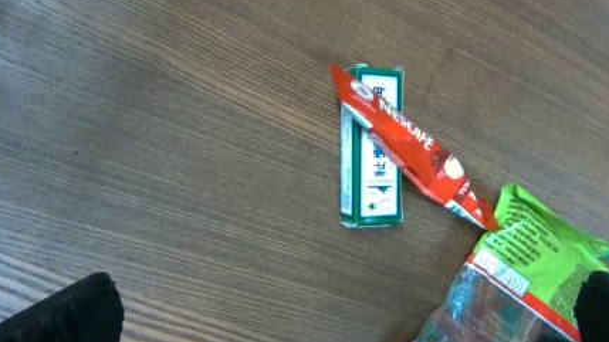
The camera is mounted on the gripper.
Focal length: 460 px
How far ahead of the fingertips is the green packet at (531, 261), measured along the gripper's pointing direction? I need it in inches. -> 6.8 inches in the pointing direction.
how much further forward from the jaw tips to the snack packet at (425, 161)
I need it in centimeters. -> 17.7 centimeters.
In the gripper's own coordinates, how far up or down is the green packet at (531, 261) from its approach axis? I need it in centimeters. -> Move the gripper 14.4 centimeters down.
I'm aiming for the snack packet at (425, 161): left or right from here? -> From what I can see, right.
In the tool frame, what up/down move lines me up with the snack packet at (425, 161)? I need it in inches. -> Move 2.6 inches down.
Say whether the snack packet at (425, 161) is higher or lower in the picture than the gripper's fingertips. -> The snack packet at (425, 161) is higher in the picture.
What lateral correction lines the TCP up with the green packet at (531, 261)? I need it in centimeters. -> It comes to 12.3 centimeters right.
